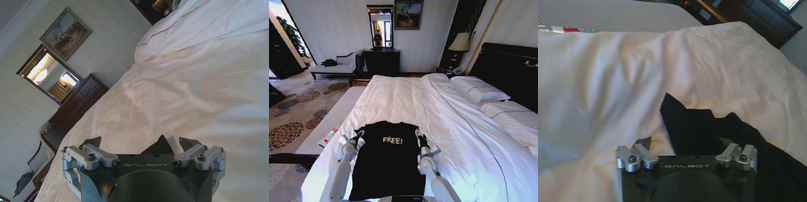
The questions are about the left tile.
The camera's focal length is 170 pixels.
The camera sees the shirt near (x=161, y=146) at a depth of 0.34 metres.
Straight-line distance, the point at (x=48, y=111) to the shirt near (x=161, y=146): 3.42 metres.
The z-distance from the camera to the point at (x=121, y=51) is 3.32 metres.
